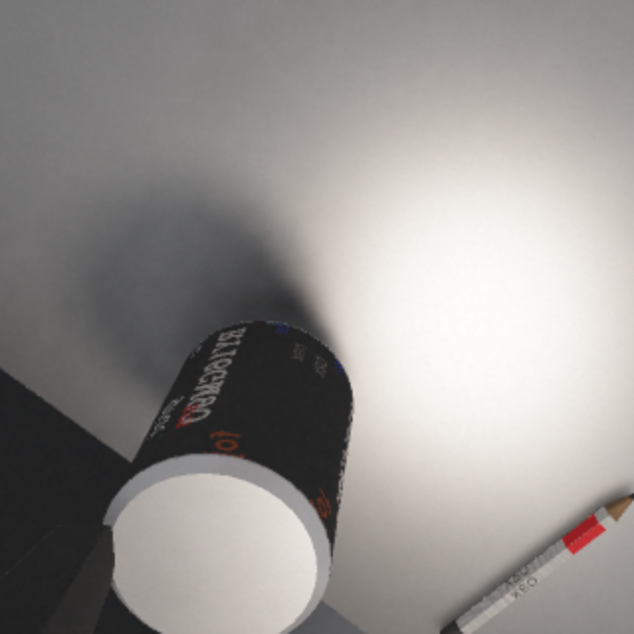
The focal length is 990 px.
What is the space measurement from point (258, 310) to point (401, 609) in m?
0.158

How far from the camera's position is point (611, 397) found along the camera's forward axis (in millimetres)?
403

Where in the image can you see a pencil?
(533, 571)

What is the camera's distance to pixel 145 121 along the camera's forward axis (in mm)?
377

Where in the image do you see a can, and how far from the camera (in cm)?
[236, 490], 30.8 cm

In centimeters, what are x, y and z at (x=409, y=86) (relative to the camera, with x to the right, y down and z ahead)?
(3.4, -8.6, 36.1)

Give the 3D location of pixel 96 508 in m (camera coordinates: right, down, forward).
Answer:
(-0.144, 0.124, 0.668)

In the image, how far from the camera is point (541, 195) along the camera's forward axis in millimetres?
372

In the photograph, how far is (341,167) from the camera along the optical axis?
37.6cm

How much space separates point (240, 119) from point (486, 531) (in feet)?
0.680

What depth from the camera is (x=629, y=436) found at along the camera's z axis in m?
0.409

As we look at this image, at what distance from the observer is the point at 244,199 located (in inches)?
15.18

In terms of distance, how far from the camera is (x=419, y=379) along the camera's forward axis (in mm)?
409

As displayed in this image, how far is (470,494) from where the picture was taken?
0.428 m
